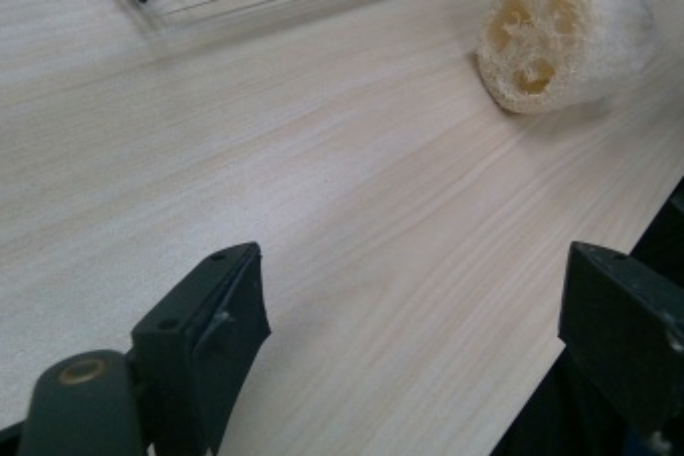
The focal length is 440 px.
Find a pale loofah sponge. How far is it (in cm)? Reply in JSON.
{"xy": [560, 47], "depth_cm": 20.9}
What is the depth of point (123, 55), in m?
0.16
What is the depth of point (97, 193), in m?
0.14
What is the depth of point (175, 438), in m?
0.07
